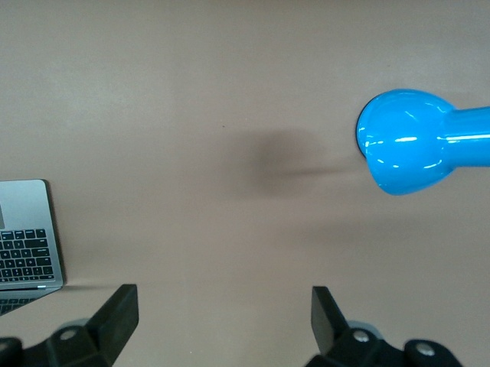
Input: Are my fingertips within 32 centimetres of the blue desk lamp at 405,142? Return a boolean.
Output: true
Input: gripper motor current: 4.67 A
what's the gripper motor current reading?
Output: the gripper motor current is 4.67 A.
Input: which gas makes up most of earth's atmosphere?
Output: nitrogen
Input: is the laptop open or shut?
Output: the laptop is open.
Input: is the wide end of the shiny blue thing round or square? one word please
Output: round
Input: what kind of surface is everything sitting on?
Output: a plain beige surface
